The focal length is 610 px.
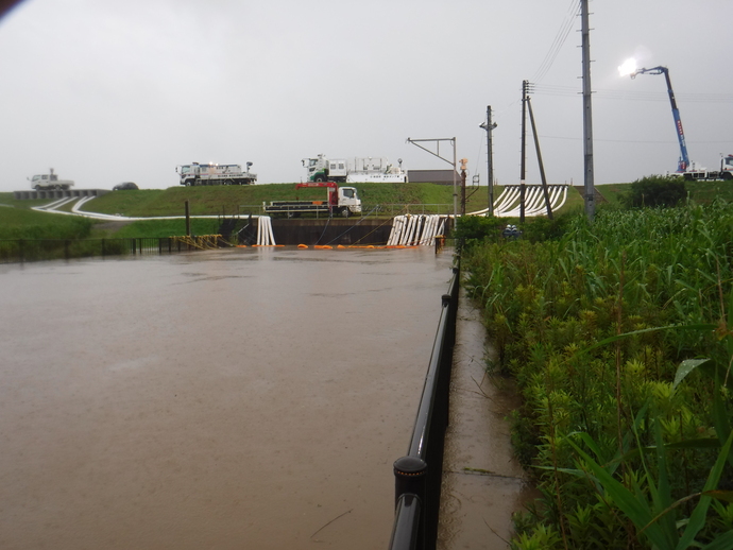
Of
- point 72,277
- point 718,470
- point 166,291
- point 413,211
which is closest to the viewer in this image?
point 718,470

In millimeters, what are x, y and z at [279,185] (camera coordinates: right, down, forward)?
(-8568, -8883, 60719)

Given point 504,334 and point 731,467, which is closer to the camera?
point 731,467

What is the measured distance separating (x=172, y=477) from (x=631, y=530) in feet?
9.29

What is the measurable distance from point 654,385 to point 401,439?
221cm

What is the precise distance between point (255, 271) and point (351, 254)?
9692mm

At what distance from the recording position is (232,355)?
275 inches

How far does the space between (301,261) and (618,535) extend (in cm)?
2161

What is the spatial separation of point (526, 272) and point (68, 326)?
6836 mm

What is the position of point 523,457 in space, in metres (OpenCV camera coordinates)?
(0.87, 1.01, 3.39)

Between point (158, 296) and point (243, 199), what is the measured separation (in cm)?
4539

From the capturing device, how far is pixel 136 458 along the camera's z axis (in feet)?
13.4

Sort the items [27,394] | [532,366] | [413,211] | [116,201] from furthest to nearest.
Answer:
[116,201], [413,211], [27,394], [532,366]

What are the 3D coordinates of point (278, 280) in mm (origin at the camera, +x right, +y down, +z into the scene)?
(-2243, 150, 15703)

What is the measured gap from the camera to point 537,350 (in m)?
3.71

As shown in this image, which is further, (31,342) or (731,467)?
(31,342)

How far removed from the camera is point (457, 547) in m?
2.78

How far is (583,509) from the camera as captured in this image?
2102 millimetres

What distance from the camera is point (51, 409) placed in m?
5.18

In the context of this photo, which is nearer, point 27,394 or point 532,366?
point 532,366

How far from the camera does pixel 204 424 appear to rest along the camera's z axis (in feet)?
15.4

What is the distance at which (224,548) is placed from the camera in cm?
302

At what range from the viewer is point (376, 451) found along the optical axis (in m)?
4.17
